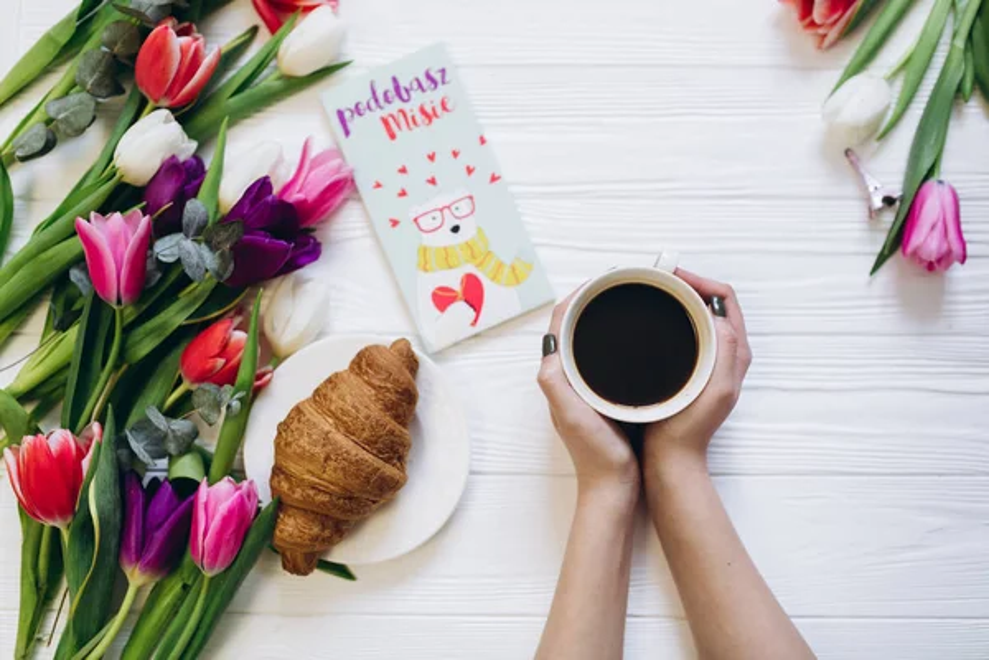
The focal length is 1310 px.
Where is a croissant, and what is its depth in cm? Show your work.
Position in the image: (343, 452)
Edge pixels: (284, 568), (401, 340)
Span in pixels = √((401 − 284)² + (568 − 340)²) = 256 px
Actual span ≈ 16.7 cm
Distance = focal length × actual span ÷ span in pixels = 1310 × 16.7 ÷ 256 = 85.5 cm
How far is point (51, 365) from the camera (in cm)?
88.5
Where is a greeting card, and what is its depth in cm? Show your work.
Position in the image: (435, 197)
Edge pixels: (379, 68), (492, 325)
Span in pixels = √((492 − 379)² + (325 − 68)²) = 281 px
Actual span ≈ 19.8 cm
Distance = focal length × actual span ÷ span in pixels = 1310 × 19.8 ÷ 281 = 92.3 cm
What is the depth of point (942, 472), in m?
0.93
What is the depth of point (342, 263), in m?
0.93
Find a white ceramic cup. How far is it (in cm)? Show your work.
Position in the image: (699, 325)
Edge pixels: (630, 421), (663, 253)
Span in pixels = √((663 − 630)² + (421 − 253)²) = 171 px
Actual span ≈ 11.1 cm
Distance = focal length × actual span ÷ span in pixels = 1310 × 11.1 ÷ 171 = 85.0 cm
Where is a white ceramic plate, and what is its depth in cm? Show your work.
Position in the image: (424, 454)
Edge pixels: (276, 373), (452, 512)
Span in pixels = √((452 − 276)² + (512 − 373)²) = 224 px
Actual span ≈ 15.3 cm
Distance = focal length × actual span ÷ span in pixels = 1310 × 15.3 ÷ 224 = 89.5 cm
